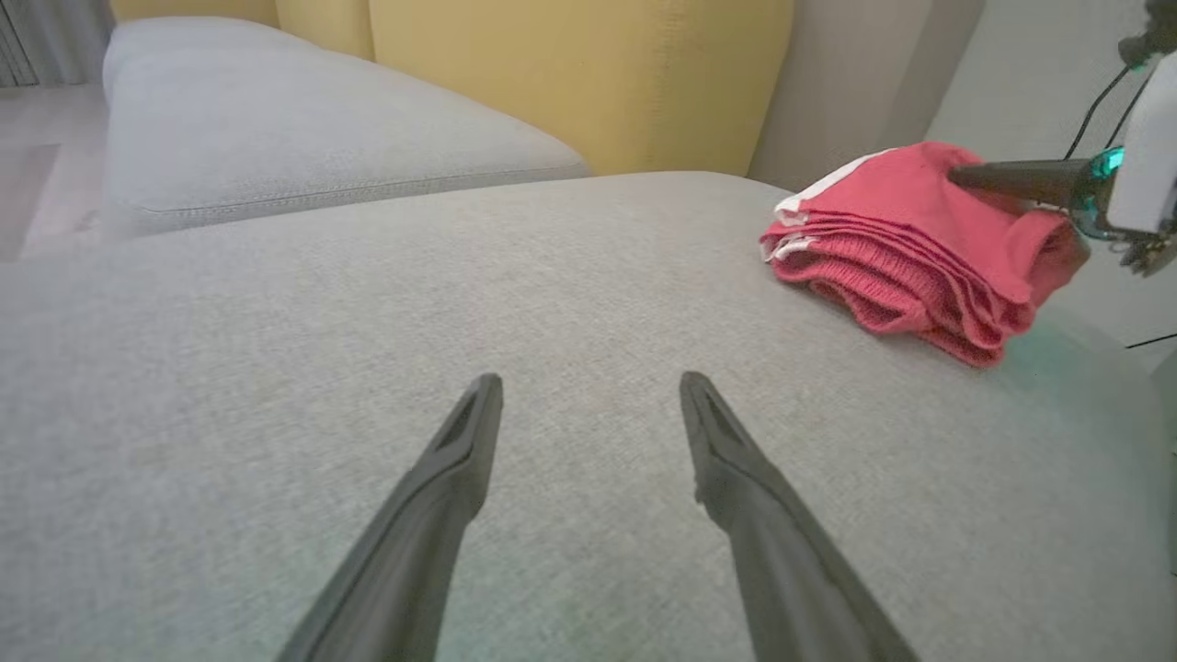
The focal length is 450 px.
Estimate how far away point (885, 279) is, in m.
0.24
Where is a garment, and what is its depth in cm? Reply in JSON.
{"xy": [901, 248], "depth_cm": 23.4}
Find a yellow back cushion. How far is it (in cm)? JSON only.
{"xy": [570, 73], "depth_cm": 71.7}
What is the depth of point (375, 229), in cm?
26.7
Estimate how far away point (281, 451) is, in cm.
13.4
